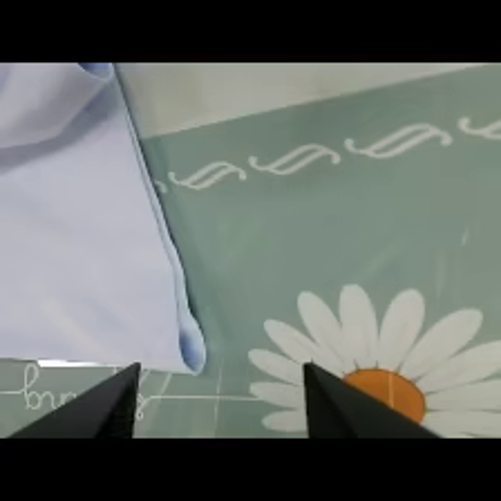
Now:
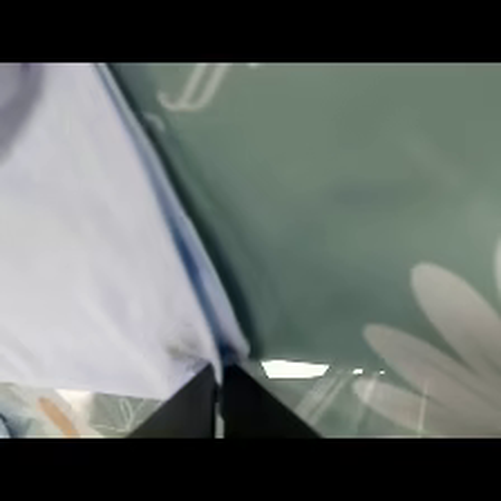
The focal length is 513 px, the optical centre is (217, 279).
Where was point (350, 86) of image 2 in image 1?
[306, 198]
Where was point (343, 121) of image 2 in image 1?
[298, 212]
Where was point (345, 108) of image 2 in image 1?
[300, 207]
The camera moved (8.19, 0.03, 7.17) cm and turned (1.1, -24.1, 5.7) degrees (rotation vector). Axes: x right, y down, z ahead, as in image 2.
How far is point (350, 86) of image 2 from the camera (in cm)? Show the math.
Match in image 1: (306, 198)
Lens distortion: small
Corrected for the turn = (306, 198) rotated by (-1.1, 24.1, -5.7) degrees = (550, 172)
Shift in x = 550 - 350 = 200 px
Pixels from centre = 550 - 217 = 333 px
Depth = (focal length * move right - pixels from centre * move ahead) / shift = (513 * 8.19 - 333 * 7.17) / 200 = (4201.47 - 2387.61) / 200 = 1813.86 / 200 = 9.1 cm
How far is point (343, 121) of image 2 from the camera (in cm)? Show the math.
Match in image 1: (298, 212)
Lens distortion: small
Corrected for the turn = (298, 212) rotated by (-1.1, 24.1, -5.7) degrees = (541, 190)
Shift in x = 541 - 343 = 198 px
Pixels from centre = 541 - 217 = 324 px
Depth = (focal length * move right - pixels from centre * move ahead) / shift = (513 * 8.19 - 324 * 7.17) / 198 = (4201.47 - 2323.08) / 198 = 1878.39 / 198 = 9.5 cm
